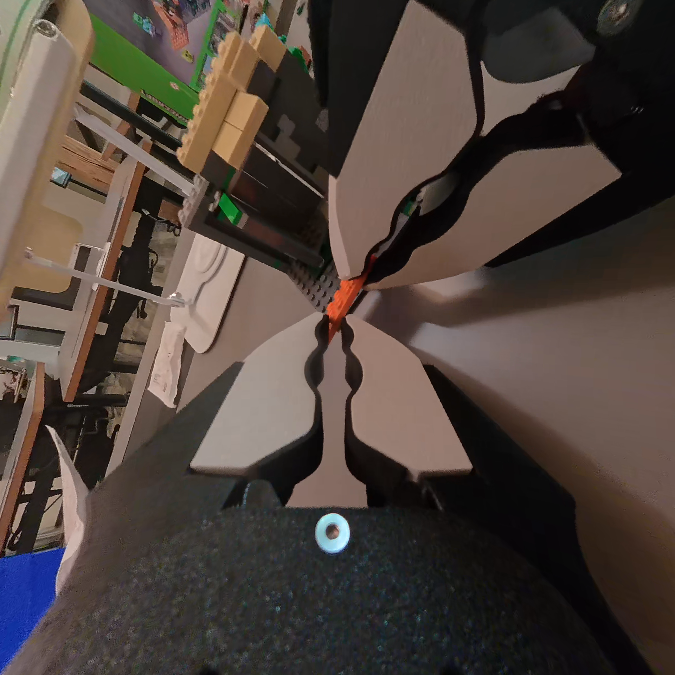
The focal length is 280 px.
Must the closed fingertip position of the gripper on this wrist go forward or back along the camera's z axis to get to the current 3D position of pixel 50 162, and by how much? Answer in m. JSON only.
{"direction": "forward", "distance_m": 0.086}

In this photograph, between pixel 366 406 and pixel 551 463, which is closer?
pixel 366 406

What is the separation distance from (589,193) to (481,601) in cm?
9.5

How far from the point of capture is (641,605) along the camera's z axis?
0.271 ft

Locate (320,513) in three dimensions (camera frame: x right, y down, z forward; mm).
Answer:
(-3, 32, 51)

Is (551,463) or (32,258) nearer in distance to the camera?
(551,463)

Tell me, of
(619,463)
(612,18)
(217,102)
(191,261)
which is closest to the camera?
(612,18)

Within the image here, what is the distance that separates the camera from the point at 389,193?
0.086 m

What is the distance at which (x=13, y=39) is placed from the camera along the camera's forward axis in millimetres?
208

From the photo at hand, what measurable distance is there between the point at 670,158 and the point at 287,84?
17.4cm

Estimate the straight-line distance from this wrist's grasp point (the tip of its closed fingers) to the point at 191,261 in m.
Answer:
0.335

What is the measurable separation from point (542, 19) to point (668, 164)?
4.4 cm

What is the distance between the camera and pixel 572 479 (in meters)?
0.098

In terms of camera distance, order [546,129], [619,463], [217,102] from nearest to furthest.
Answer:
[546,129] → [619,463] → [217,102]

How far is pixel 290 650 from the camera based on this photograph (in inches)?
1.47

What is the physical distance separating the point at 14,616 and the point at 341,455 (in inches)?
18.45

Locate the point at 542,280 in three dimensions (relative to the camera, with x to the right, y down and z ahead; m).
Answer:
(0.084, -0.023, 0.116)

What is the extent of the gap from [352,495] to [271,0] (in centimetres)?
63.1

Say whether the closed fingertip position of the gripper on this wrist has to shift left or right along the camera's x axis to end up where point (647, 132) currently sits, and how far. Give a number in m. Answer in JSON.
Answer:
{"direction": "right", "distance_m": 0.069}

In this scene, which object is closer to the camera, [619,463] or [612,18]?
[612,18]

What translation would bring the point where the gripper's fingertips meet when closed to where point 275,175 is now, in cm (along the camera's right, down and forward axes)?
(-4.0, -9.6, 4.2)

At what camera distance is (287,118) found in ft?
0.556

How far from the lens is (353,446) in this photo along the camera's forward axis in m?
0.071

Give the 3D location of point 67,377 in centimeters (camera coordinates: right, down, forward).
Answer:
(-122.1, 17.9, 128.1)

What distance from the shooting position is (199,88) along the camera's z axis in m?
0.373

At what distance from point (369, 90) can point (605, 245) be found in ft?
0.336

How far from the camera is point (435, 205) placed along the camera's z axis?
0.434ft
